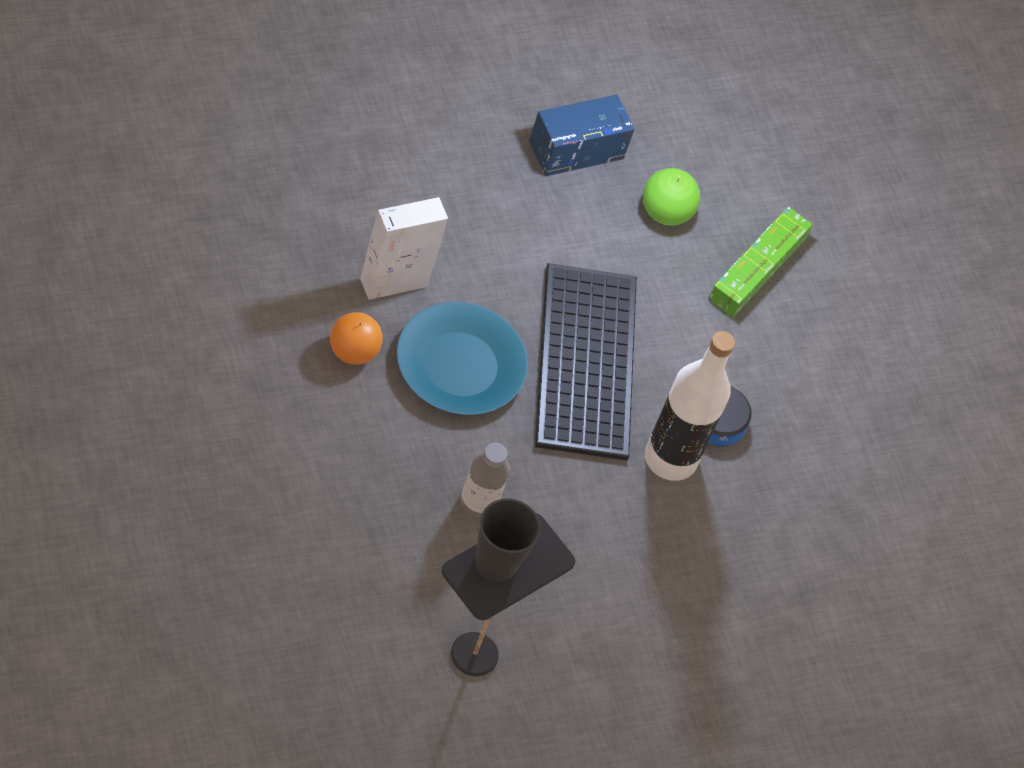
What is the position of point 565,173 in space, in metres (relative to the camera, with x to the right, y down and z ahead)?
(0.078, -0.306, 4.475)

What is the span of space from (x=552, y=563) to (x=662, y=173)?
2.633 feet

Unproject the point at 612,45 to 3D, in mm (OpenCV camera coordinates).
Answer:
(151, -508, 4617)

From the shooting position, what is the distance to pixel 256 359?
4.213 metres

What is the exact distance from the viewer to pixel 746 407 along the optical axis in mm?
4277

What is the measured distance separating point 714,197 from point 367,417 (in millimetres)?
662

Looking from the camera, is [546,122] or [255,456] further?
[546,122]

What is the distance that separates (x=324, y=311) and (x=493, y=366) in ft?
0.809

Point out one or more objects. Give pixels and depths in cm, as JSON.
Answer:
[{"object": "keyboard", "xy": [586, 362], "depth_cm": 429.2}]

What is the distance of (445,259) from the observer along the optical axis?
4357 millimetres

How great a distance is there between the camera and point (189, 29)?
4487 mm

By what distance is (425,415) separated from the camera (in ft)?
13.829

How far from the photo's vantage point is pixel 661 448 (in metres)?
4.185

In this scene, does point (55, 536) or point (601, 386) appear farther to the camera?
point (601, 386)

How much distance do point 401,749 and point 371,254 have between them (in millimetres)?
713

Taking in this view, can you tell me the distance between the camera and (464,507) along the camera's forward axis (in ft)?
13.590

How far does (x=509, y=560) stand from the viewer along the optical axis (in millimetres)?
3744
